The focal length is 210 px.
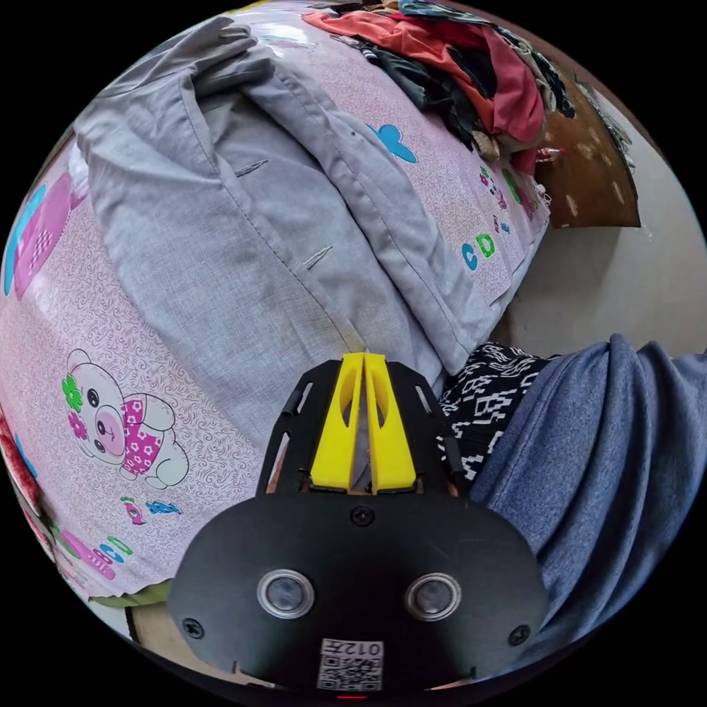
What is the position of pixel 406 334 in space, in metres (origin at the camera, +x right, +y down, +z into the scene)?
(0.041, -0.021, 0.164)

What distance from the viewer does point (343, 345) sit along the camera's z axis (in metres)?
0.142

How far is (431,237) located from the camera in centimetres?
15.7

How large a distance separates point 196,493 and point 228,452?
0.157 ft

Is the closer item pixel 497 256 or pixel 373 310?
pixel 373 310

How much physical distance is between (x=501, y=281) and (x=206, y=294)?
37.0 cm

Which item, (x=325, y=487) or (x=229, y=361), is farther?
(x=229, y=361)

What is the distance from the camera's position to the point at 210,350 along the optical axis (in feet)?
0.350

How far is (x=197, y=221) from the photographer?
8.6 centimetres

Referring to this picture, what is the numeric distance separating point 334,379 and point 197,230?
12.3 cm

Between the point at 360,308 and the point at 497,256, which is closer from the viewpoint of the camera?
the point at 360,308

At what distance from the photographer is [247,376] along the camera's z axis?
118mm

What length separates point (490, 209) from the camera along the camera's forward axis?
26.3 cm

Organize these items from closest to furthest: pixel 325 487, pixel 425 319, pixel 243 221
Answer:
pixel 325 487 → pixel 243 221 → pixel 425 319

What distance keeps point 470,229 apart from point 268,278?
0.908 ft

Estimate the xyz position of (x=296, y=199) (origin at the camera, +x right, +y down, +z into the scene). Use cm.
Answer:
(-4.1, -11.2, 11.6)

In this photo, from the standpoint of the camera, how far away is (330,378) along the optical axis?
0.101 m

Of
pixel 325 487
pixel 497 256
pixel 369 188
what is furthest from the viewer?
pixel 497 256

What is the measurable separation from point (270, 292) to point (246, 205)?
0.063m

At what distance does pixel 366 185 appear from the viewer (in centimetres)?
12.2

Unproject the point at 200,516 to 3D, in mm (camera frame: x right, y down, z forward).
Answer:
(-139, 140, 120)

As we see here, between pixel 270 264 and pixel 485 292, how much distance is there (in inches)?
11.01

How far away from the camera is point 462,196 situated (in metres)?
0.218
